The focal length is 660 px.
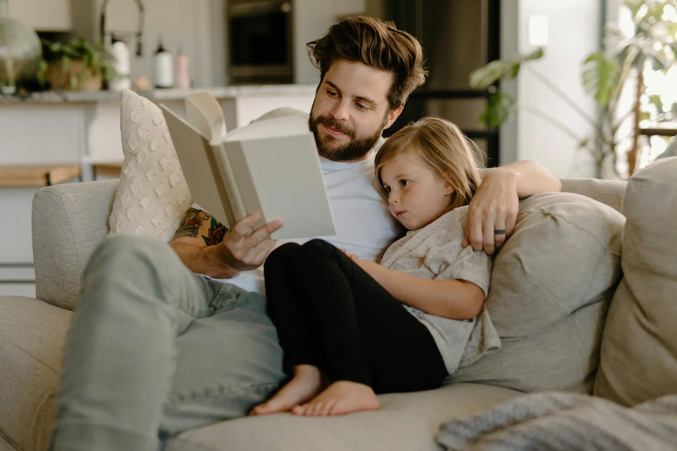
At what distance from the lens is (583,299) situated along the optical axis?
4.09 ft

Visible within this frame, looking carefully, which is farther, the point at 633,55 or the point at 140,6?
the point at 140,6

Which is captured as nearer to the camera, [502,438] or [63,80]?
[502,438]

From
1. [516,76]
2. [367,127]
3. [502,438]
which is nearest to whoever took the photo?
[502,438]

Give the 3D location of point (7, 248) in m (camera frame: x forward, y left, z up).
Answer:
(3.14, 1.57, -0.11)

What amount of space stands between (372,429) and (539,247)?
46 cm

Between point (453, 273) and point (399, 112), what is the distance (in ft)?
2.25

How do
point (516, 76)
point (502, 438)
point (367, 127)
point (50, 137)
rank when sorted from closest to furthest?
point (502, 438) → point (367, 127) → point (50, 137) → point (516, 76)

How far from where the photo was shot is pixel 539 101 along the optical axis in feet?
13.9

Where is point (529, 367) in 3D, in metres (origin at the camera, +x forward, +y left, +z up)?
(1.28, -0.37, -0.27)

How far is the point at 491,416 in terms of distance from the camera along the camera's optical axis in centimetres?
103

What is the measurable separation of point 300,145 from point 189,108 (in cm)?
33

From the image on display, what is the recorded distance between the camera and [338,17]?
4.95 m

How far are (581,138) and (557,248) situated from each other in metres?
3.37

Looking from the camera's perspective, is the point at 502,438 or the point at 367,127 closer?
the point at 502,438

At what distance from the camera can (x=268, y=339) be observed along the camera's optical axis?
49.9 inches

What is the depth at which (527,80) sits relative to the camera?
4.14 metres

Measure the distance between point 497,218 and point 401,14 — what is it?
139 inches

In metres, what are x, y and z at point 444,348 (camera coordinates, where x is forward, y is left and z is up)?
(1.27, -0.20, -0.24)

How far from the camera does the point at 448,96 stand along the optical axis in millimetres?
4359

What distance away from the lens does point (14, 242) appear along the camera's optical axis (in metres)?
3.13

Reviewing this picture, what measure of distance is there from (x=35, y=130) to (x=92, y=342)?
100 inches

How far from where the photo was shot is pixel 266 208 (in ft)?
3.88
